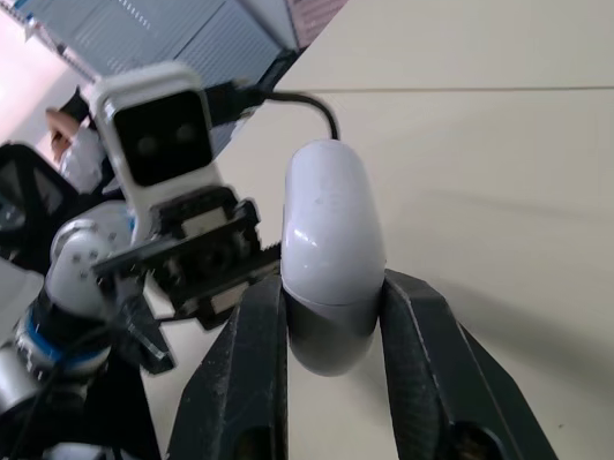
[request] Need depth of the case seen at (328, 242) from the camera. (in centimetres)
[reply] It's about 8.4 cm away.
[request] How far away does point (185, 77) sit from the point where this was shot in centimetres?
[reply] 18.8 cm.
[request] From the camera's viewpoint, is point (132, 293) closer in than point (322, 286)? (yes/no)
[reply] No
